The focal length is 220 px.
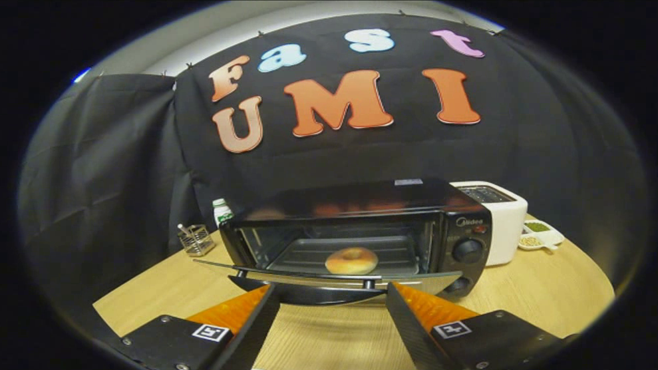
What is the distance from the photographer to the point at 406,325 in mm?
90

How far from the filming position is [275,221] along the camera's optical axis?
255 millimetres

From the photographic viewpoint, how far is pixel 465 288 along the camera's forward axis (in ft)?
0.684

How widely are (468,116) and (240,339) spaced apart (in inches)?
32.47

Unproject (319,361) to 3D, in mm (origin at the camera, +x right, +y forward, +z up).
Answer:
(-13, 174, -237)

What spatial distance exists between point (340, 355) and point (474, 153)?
0.757 meters

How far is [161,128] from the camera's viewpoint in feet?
2.797

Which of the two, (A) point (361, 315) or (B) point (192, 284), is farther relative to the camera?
(B) point (192, 284)

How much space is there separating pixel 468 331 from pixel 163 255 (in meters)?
1.212

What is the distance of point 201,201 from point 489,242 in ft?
3.853

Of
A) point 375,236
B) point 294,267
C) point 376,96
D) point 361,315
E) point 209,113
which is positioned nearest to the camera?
point 361,315

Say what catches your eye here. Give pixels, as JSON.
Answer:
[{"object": "toaster oven", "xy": [359, 231]}]

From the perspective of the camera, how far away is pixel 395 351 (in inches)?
6.86

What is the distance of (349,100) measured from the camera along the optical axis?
70.9 cm

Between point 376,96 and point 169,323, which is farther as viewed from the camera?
point 376,96

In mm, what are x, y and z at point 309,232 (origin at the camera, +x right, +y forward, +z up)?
(-42, 461, -118)

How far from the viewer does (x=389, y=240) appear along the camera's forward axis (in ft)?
1.232

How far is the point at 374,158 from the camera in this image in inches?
29.06
